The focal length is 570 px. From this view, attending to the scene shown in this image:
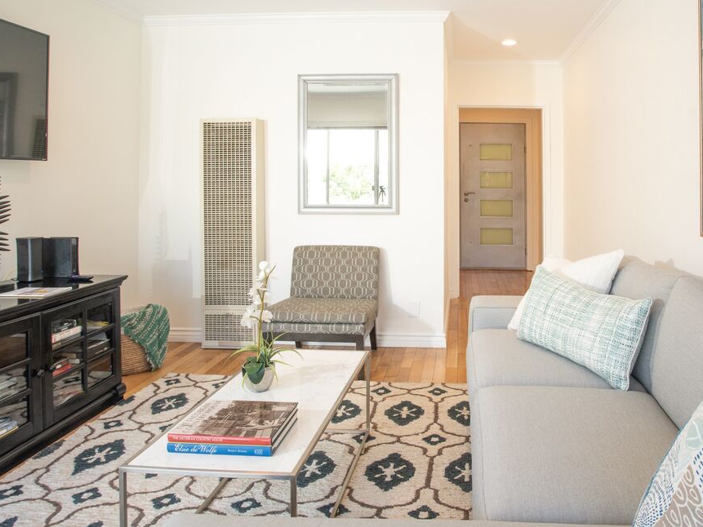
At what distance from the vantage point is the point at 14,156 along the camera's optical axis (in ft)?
10.1

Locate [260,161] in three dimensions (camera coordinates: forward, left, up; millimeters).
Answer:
(4346, 657, 751)

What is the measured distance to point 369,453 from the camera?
242 centimetres

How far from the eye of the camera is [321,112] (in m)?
4.30

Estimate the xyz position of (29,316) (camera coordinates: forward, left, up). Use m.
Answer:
(2.56, 1.33, -0.22)

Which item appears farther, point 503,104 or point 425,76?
point 503,104

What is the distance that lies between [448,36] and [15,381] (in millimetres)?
3743

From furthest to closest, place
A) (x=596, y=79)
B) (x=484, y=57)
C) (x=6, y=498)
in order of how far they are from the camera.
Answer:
(x=484, y=57), (x=596, y=79), (x=6, y=498)

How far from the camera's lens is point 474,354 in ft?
7.97

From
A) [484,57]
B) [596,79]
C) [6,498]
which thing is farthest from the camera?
[484,57]

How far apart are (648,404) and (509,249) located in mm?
6500

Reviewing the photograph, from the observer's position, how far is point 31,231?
3.45 m

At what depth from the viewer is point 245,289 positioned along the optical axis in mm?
4325

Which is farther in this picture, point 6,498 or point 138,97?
point 138,97

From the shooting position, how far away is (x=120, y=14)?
166 inches

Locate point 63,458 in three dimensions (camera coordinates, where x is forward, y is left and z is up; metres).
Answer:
(2.52, 1.19, -0.81)

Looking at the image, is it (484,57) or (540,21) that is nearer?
(540,21)

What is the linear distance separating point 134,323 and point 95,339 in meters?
0.64

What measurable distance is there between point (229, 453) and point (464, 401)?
1.70 metres

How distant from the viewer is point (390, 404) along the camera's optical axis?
119 inches

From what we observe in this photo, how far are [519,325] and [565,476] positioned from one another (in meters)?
1.20

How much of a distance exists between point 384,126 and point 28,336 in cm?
267

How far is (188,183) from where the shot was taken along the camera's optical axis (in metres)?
4.48
